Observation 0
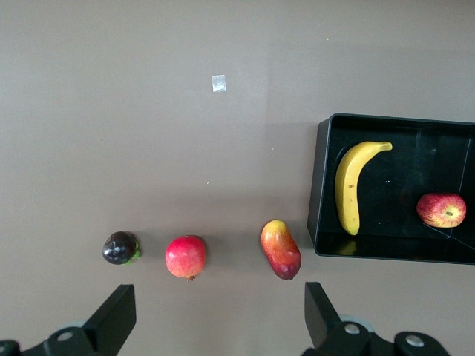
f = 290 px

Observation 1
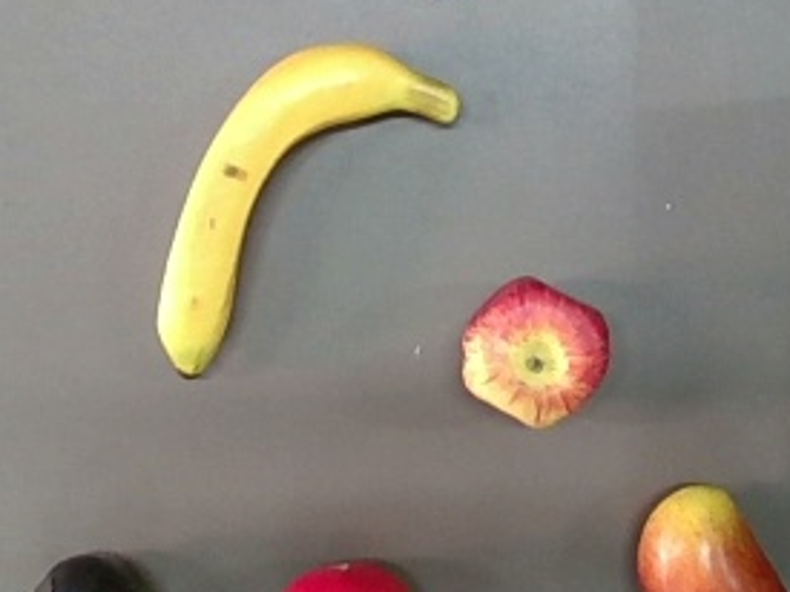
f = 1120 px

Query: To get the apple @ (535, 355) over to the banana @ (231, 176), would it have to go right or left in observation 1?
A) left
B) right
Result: A
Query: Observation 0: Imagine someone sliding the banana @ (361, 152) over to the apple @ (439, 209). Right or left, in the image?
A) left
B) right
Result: B
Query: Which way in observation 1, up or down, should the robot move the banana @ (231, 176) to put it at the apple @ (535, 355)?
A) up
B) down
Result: B
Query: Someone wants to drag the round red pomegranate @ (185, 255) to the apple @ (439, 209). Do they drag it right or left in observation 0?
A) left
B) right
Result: B
